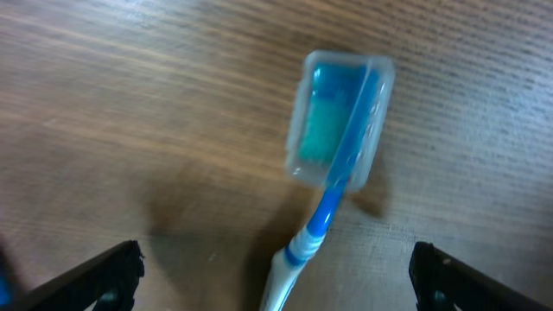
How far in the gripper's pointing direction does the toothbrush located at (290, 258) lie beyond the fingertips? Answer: 6 millimeters
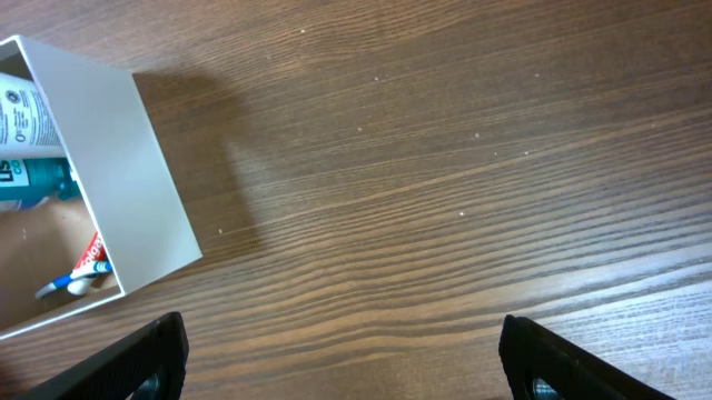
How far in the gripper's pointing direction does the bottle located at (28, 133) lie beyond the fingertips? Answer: 158 millimeters
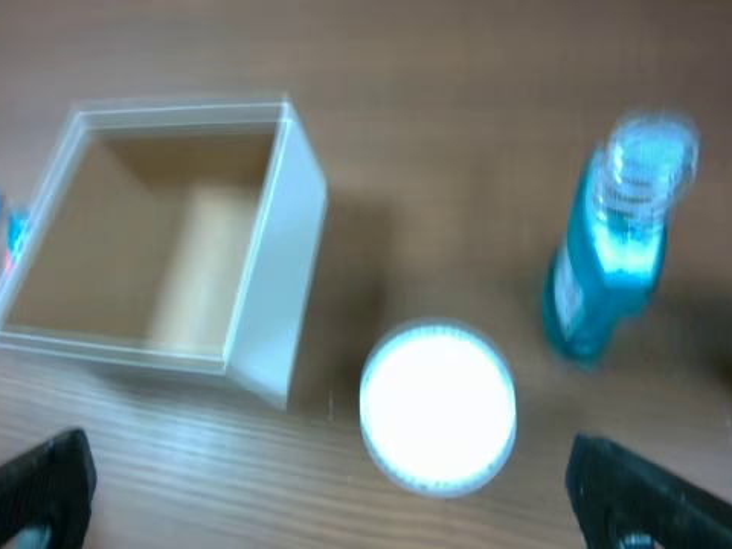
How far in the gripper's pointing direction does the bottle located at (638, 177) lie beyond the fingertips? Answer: 120 millimeters
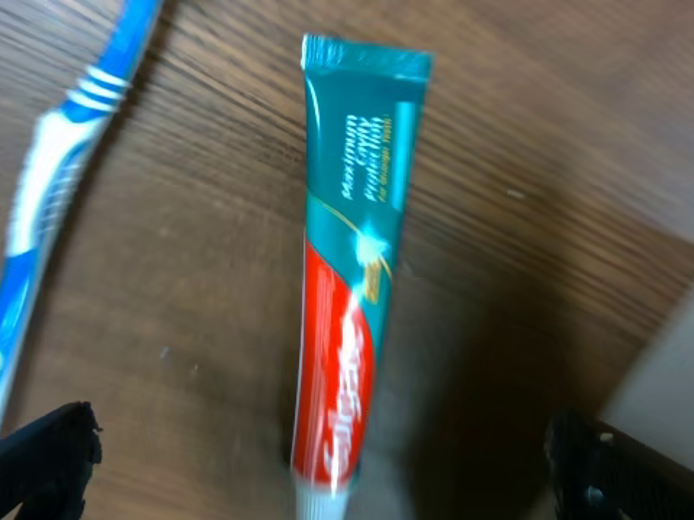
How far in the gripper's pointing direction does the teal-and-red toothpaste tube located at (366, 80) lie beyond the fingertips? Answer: 59 millimeters
